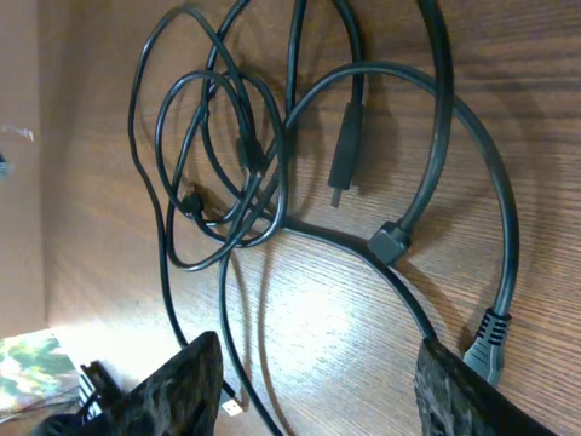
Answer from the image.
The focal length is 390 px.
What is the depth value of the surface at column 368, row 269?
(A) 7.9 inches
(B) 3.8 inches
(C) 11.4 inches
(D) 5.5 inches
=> A
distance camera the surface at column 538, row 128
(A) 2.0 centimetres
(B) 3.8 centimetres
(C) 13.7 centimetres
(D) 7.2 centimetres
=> C
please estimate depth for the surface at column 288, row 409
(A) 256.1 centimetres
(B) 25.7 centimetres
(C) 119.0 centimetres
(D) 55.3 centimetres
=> B
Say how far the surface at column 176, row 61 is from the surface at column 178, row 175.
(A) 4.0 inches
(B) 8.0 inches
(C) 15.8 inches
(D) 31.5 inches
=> A
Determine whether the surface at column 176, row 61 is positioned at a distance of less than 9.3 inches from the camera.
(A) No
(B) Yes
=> A
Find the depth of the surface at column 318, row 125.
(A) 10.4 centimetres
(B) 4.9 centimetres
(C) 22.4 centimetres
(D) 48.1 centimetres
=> C
